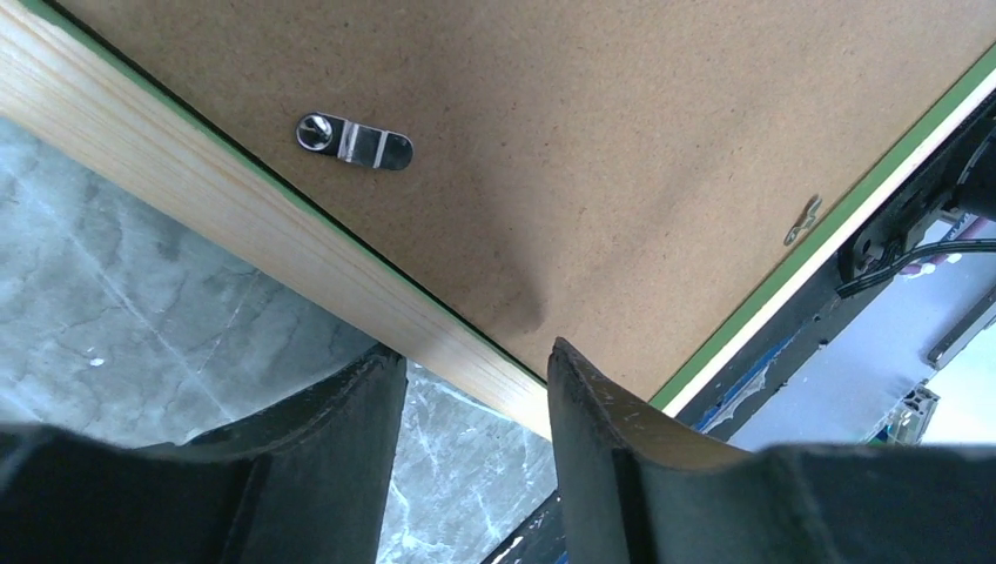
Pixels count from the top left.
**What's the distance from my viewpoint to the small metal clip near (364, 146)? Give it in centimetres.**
approx. 11 centimetres

